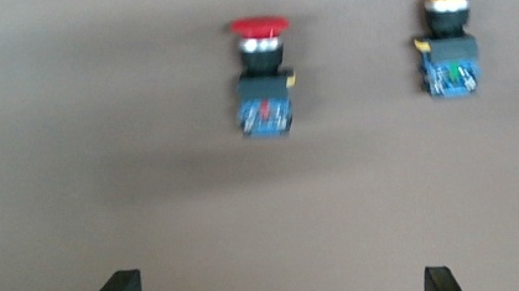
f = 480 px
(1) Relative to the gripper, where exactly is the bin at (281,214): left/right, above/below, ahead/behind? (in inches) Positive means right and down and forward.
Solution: Not in frame.
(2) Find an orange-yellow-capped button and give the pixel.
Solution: (450,46)
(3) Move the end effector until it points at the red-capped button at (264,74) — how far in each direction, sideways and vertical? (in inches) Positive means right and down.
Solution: -0.8, -2.3
